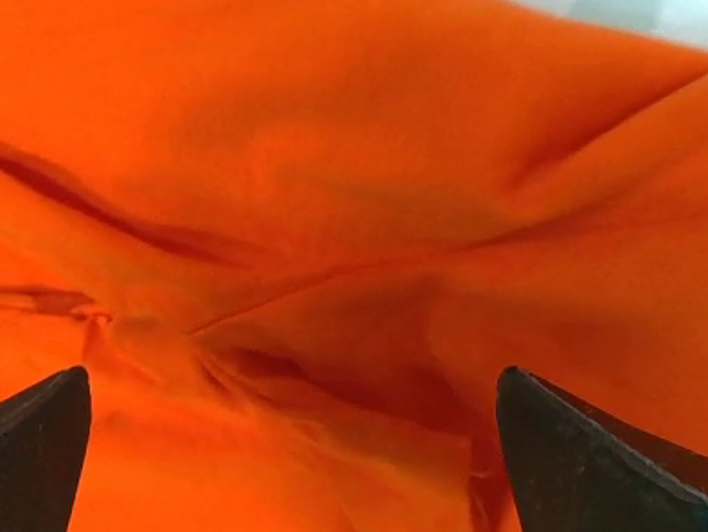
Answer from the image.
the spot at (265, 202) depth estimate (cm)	17.7
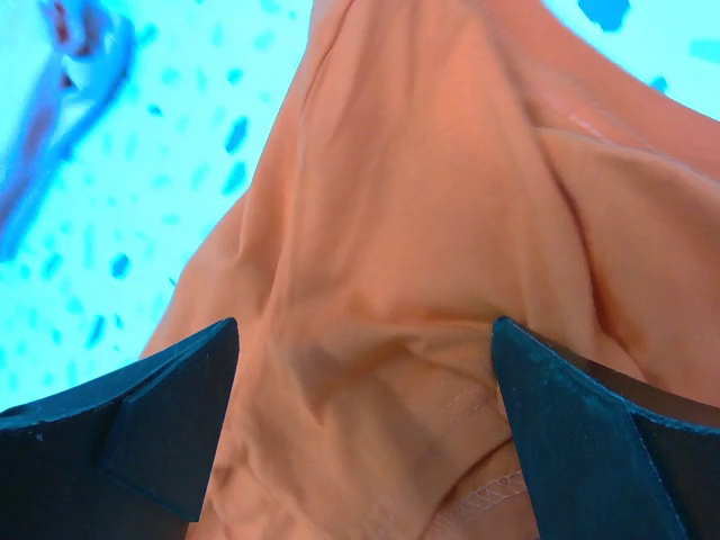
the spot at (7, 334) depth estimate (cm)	32.3
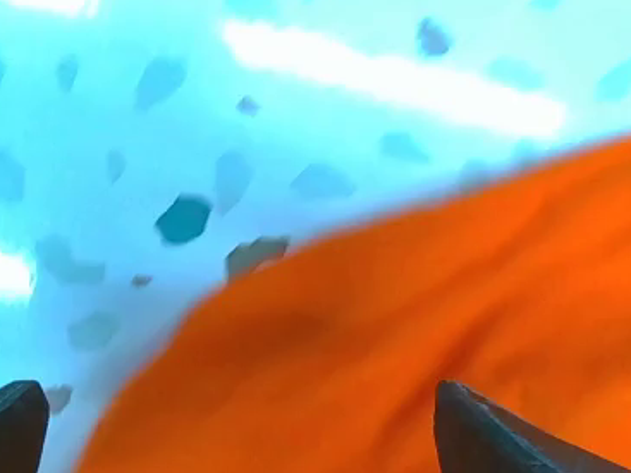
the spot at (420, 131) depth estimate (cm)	18.8
